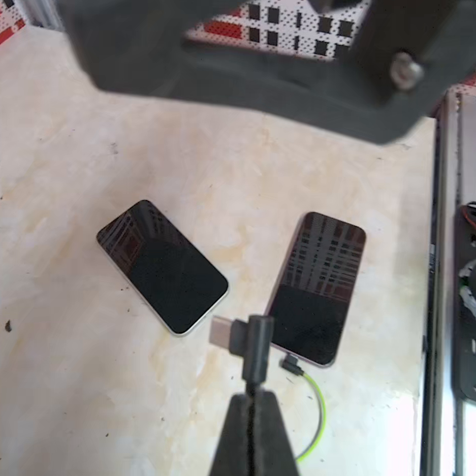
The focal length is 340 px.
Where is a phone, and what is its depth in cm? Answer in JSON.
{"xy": [182, 286], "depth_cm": 34.4}
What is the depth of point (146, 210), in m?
0.390
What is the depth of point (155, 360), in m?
0.310
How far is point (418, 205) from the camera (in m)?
0.405
